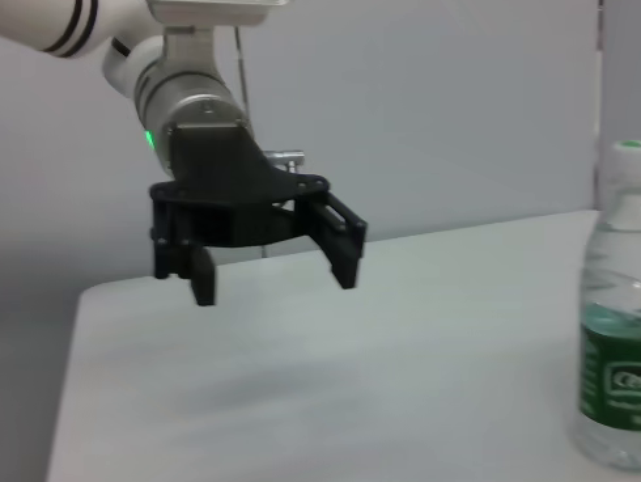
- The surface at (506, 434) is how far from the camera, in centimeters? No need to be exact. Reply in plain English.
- Seen from the camera, the surface at (506, 434) lies at a depth of 48cm.
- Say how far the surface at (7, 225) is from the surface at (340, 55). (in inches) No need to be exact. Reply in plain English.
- The surface at (7, 225) and the surface at (340, 55) sit about 15in from each other.
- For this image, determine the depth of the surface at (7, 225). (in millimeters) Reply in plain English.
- From the lens, the surface at (7, 225) is about 829mm away.
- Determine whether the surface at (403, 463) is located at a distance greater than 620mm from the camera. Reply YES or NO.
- NO.
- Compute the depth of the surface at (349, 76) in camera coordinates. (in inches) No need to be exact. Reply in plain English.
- The surface at (349, 76) appears at a camera distance of 34in.
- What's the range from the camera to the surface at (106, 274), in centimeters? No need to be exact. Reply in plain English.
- From the lens, the surface at (106, 274) is about 87cm away.
